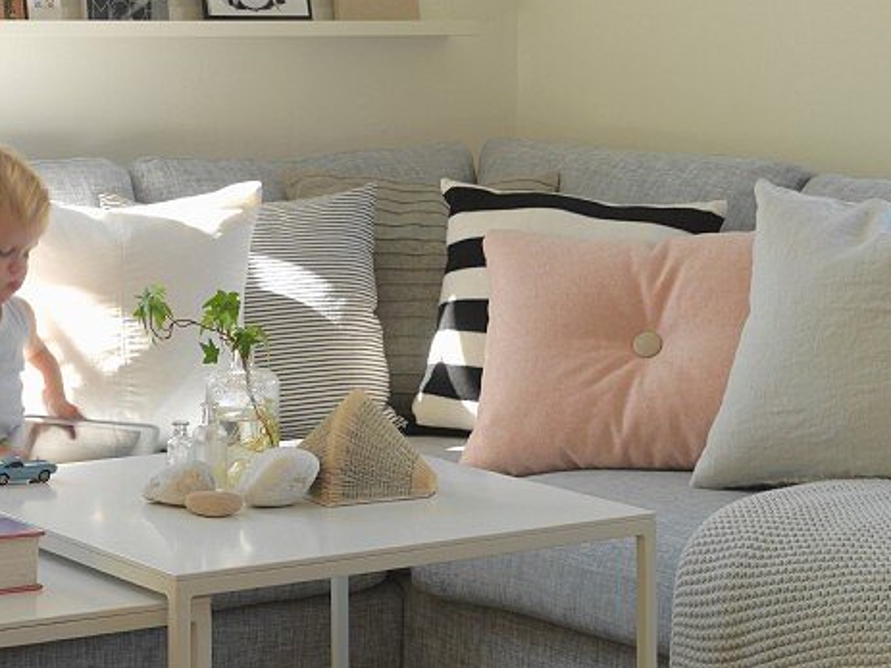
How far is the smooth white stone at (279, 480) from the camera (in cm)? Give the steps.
Edge pixels: (240, 476), (318, 476)
Actual span ~ 8.4 cm
Apparent span = 318 - 240 = 78 px
Focal length ~ 2340 px
Depth = focal length * actual span / apparent span = 2340 * 8.4 / 78 = 252.0 cm
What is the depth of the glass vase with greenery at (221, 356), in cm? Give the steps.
Edge pixels: (157, 288), (270, 447)
Actual span ~ 21.4 cm
Apparent span = sqrt((270 - 157)**2 + (447 - 288)**2) = 195 px
Depth = focal length * actual span / apparent span = 2340 * 21.4 / 195 = 256.8 cm
